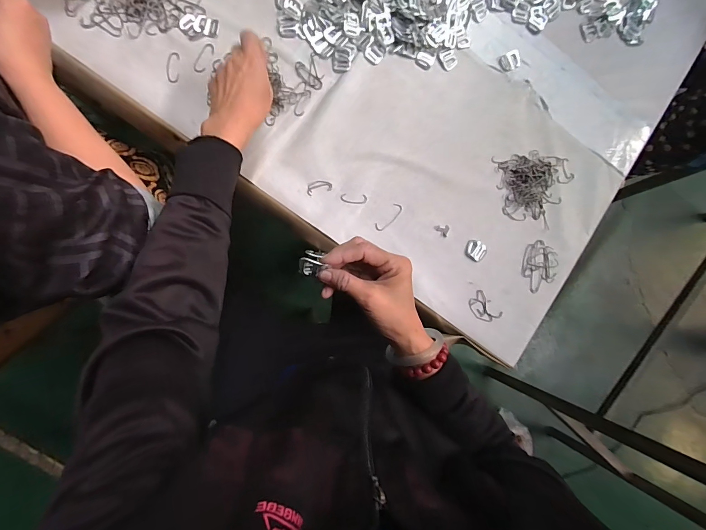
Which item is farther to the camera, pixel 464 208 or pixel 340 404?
pixel 464 208

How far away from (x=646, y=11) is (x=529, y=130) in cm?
29.0

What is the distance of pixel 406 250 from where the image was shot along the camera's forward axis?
1.637 feet

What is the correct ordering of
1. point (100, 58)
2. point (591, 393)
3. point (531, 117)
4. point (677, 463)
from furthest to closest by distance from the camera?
point (591, 393) > point (677, 463) > point (531, 117) > point (100, 58)

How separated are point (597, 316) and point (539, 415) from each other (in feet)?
1.556

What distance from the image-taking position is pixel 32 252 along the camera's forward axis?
0.749ft

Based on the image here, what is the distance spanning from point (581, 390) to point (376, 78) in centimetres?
145.0

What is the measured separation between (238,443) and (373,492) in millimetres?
100

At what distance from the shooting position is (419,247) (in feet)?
1.665

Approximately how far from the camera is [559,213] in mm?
540

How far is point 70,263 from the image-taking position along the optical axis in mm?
253

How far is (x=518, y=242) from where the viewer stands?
53.4 centimetres

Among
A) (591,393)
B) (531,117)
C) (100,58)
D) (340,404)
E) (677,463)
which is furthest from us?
(591,393)

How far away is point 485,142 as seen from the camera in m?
0.530

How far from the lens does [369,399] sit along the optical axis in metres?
0.330

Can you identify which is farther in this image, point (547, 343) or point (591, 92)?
point (547, 343)

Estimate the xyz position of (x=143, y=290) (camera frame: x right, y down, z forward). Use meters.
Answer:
(-0.177, 0.021, 0.290)

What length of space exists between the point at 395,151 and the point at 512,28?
0.936 feet

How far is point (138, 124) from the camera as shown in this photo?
47.9cm

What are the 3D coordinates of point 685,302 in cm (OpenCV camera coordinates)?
(106.7, 12.0, 110.5)

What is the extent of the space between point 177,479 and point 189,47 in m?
0.523

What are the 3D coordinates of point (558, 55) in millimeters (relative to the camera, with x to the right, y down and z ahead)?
(329, -336, 552)

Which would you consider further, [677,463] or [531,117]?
[677,463]
